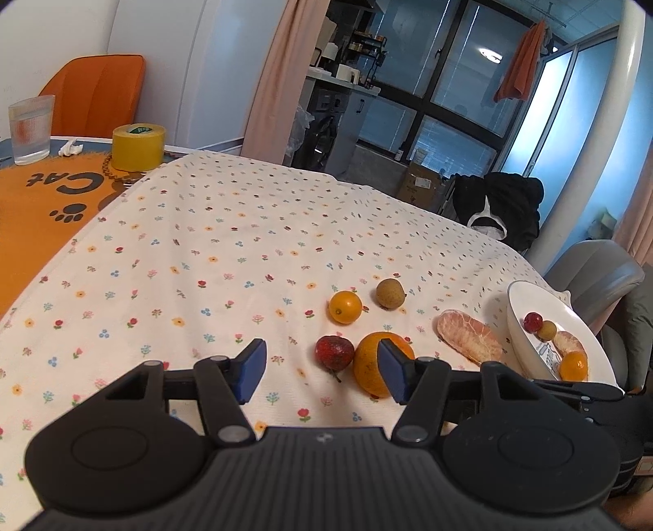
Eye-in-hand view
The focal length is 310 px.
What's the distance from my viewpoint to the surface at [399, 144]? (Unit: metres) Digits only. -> 2.598
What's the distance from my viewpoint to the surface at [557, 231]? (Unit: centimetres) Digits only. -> 104.6
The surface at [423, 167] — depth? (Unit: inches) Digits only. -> 95.0
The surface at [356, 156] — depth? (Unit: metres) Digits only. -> 2.703
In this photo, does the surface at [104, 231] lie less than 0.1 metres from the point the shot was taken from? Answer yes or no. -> No
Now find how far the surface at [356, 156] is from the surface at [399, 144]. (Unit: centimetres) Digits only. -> 42.7
